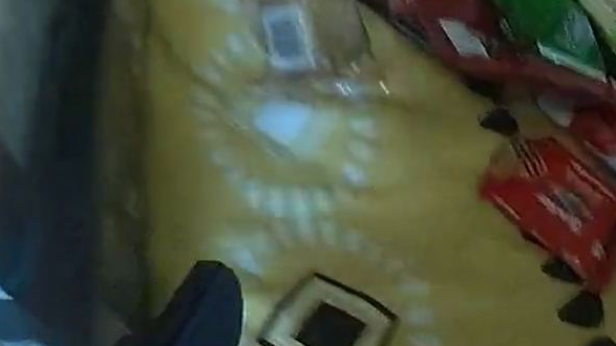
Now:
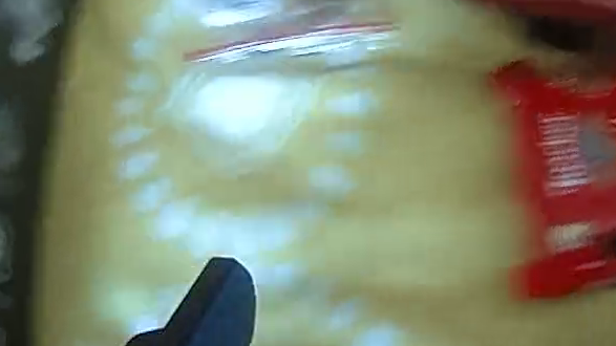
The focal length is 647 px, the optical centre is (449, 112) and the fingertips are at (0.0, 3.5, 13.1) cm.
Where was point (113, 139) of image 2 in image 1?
[198, 136]
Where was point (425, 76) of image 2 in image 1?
[410, 111]
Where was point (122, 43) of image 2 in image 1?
[191, 66]
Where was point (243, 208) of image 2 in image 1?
[297, 186]
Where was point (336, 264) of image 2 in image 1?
[361, 223]
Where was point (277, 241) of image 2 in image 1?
[322, 207]
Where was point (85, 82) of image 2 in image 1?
[165, 90]
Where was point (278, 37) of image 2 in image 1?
[311, 77]
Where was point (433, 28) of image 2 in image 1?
[416, 80]
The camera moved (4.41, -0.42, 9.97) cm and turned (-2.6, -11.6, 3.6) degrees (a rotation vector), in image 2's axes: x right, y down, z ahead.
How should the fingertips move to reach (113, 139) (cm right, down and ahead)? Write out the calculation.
Same point in image 1: (198, 136)
Lens distortion: large, but it has little effect on this depth
Corrected for the turn = (198, 136) rotated by (2.6, 11.6, -3.6) degrees = (341, 117)
Shift in x = 341 - 113 = 228 px
Pixels from centre = 341 - 449 = -108 px
Depth = (focal length * move right - pixels from centre * move ahead) / shift = (647 * 4.41 - (-108) * 9.97) / 228 = (2853.27 - (-1076.76)) / 228 = 3930.03 / 228 = 17.2 cm
Right of the camera: about -9.9 cm
Down from the camera: about 0.8 cm
Offset = (right, down, depth) - fingertips = (-9.9, 0.8, 17.2) - (0.0, 3.5, 13.1) = (-9.9, -2.7, 4.1) cm
Between the fingers? no
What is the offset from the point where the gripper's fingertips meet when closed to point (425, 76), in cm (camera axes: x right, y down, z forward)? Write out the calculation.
Same point in image 1: (410, 111)
Lens distortion: small
Corrected for the turn = (410, 111) rotated by (2.6, 11.6, -3.6) degrees = (541, 80)
Shift in x = 541 - 425 = 116 px
Pixels from centre = 541 - 449 = 92 px
Depth = (focal length * move right - pixels from centre * move ahead) / shift = (647 * 4.41 - 92 * 9.97) / 116 = (2853.27 - 917.24) / 116 = 1936.03 / 116 = 16.7 cm
Right of the camera = (x - centre x) * depth / focal length = (425 - 449) * 16.7 / 647 = -0.6 cm
Down from the camera = (y - centre y) * depth / focal length = (76 - 112) * 16.7 / 647 = -0.9 cm
Offset = (right, down, depth) - fingertips = (-0.6, -0.9, 16.7) - (0.0, 3.5, 13.1) = (-0.6, -4.4, 3.6) cm
Between the fingers? no
